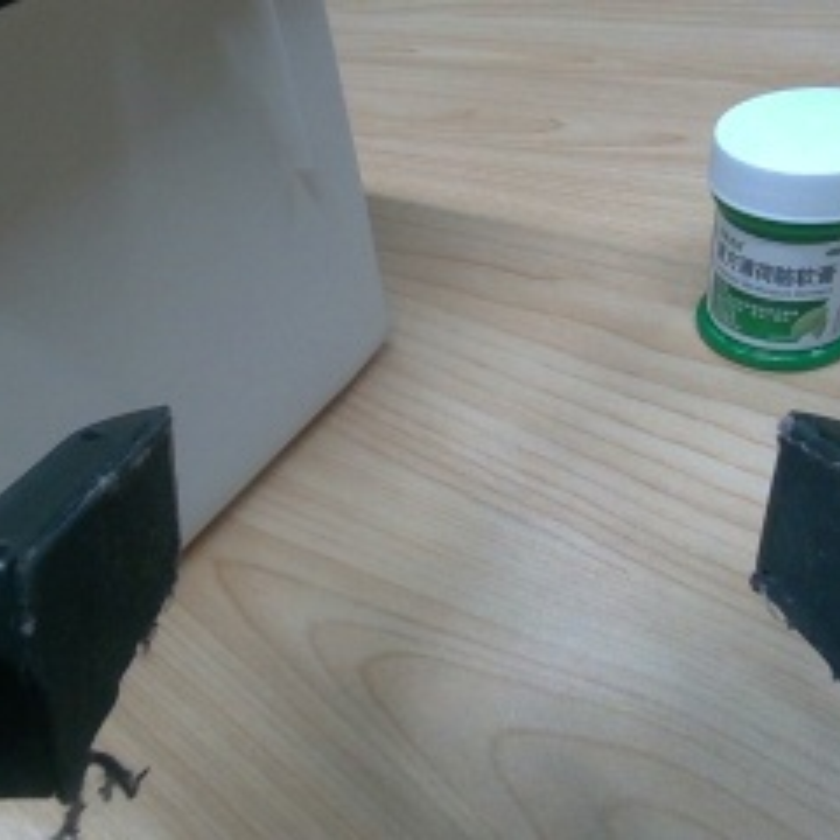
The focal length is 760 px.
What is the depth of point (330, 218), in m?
0.179
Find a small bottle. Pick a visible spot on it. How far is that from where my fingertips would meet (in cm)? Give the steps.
Where the fingertips would meet: pixel (454, 463), depth ≈ 11.2 cm
Small bottle: pixel (813, 145), depth ≈ 15.9 cm
Forward = object depth − fingertip depth = 15.9 − 11.2 = 4.7 cm
Right of the fingertips ≈ 8.0 cm
Down from the fingertips ≈ -6.4 cm
Total distance = √(forward² + right² + down²) = √(4.7² + 8.0² + (-6.4)²) = 11.3 cm
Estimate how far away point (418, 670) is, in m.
0.150
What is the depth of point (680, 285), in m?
0.220
